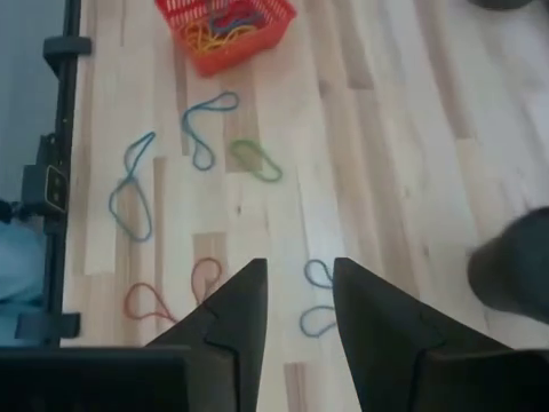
The front-to-back separation from point (273, 283) back to point (189, 72) is 73 mm.
The front-to-back separation from point (44, 243) back to point (543, 124) is 119 mm.
The front-to-back separation from point (269, 290) back to point (459, 48) is 141 mm.
